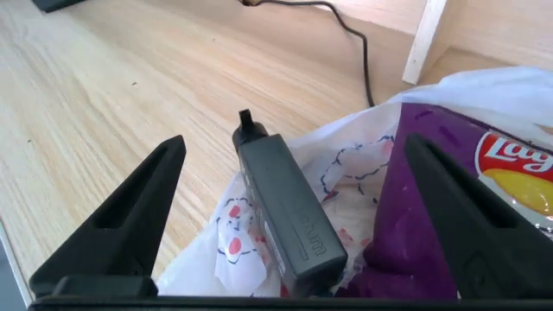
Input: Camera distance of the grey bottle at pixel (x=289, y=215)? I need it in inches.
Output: approximately 6.2 in
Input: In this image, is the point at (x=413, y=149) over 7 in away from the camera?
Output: no
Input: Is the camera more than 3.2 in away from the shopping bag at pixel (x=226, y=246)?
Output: yes
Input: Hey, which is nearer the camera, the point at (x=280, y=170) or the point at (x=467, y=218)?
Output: the point at (x=467, y=218)
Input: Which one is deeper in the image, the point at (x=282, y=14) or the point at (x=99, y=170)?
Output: the point at (x=282, y=14)
